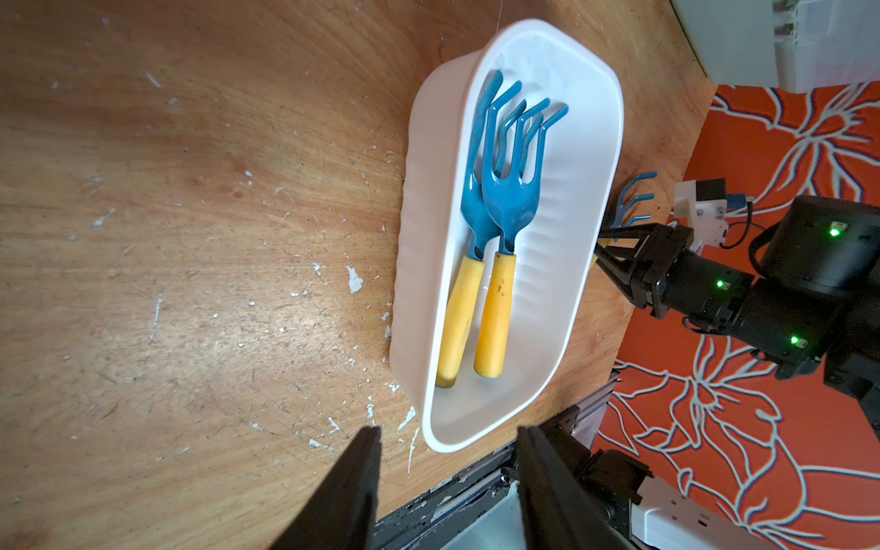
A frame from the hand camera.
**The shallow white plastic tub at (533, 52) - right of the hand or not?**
Yes.

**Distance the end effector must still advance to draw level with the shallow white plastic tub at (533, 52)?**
~0.134 meters.

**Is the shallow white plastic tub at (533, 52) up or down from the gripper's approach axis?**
Up.

